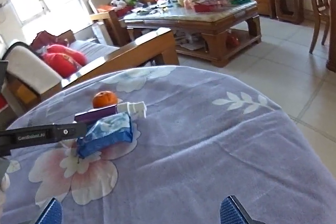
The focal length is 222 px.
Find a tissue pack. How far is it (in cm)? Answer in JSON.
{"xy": [107, 133], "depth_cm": 27.1}
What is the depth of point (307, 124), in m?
1.039
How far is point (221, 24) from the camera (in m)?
1.528
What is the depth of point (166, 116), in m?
0.292
